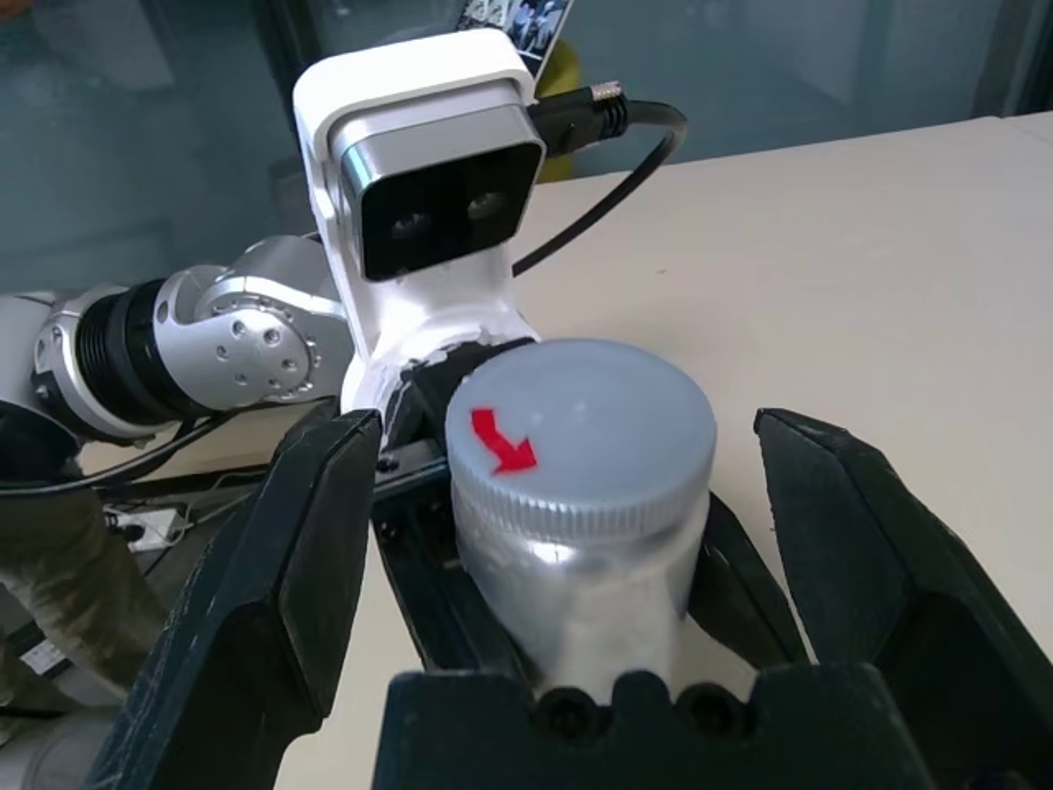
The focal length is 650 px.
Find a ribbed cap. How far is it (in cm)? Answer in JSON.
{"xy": [583, 440], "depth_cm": 11.6}
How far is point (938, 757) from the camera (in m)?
0.074
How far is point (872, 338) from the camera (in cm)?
39.7
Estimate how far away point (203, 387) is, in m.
0.253
